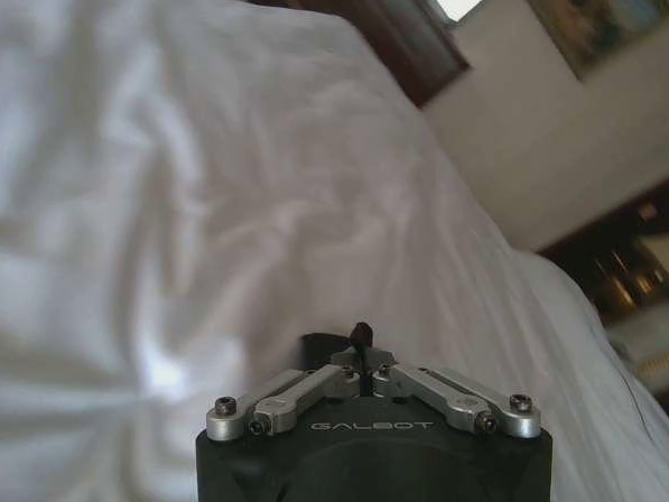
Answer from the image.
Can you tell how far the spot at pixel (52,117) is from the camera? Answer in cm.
24.8 centimetres

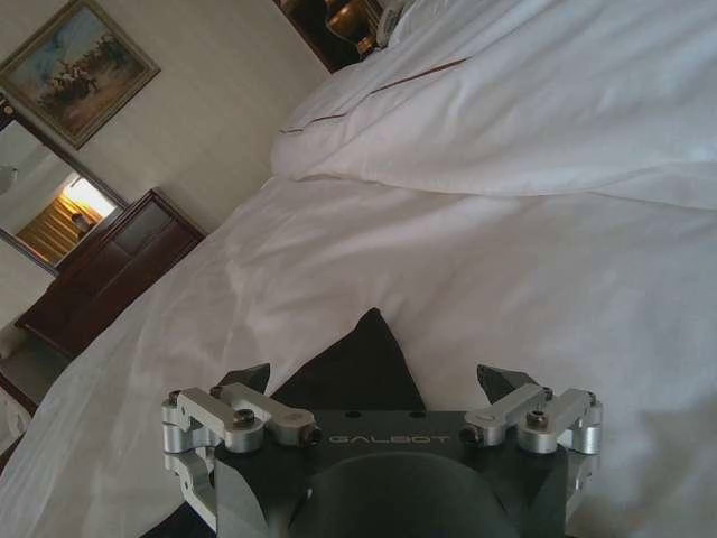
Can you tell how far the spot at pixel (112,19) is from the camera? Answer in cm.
291.7 centimetres

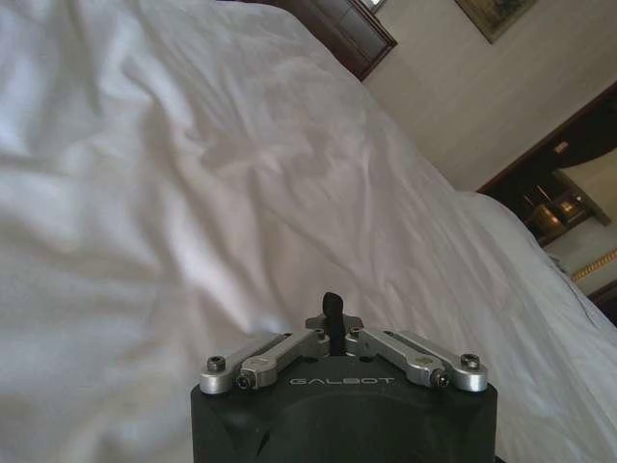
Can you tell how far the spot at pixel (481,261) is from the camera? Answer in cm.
81.0 centimetres

